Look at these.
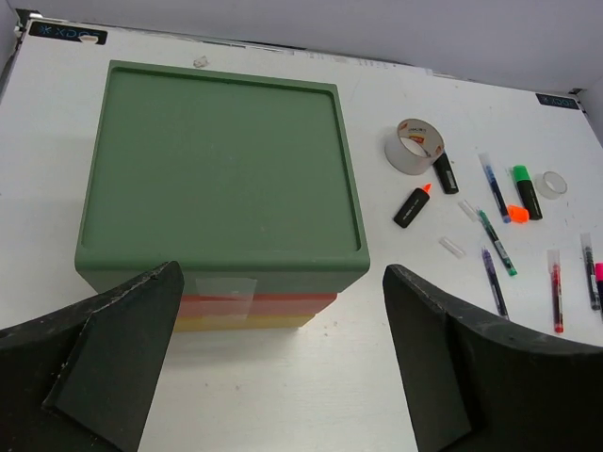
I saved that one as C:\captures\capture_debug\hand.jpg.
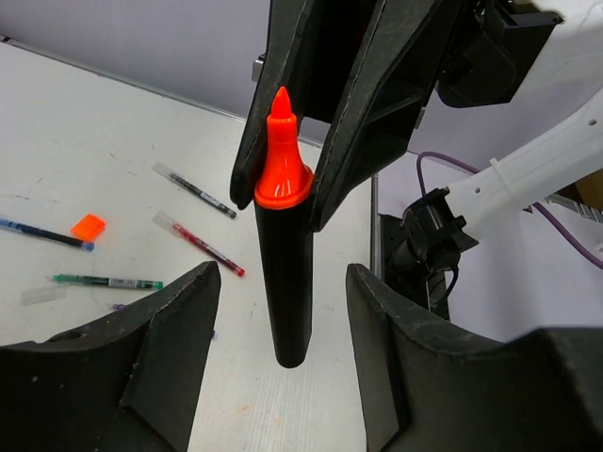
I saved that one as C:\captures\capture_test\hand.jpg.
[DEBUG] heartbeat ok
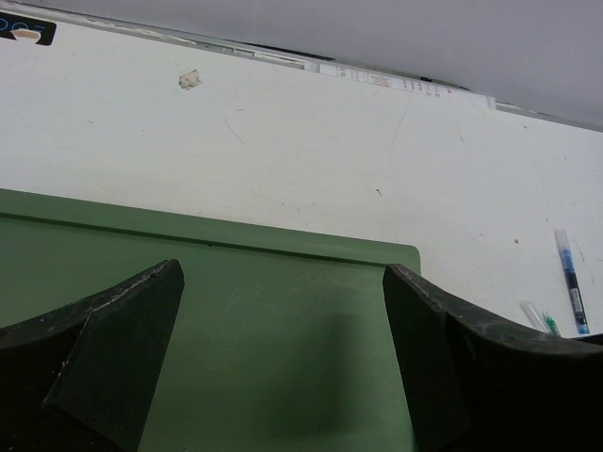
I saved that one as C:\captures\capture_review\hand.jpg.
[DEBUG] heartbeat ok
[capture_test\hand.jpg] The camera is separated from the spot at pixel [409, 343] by 0.07 m.
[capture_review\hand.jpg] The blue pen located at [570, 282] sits 0.49 m from the camera.
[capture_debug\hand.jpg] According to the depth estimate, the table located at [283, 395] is 0.42 m from the camera.
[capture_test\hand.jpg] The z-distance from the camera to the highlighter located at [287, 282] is 0.12 m.
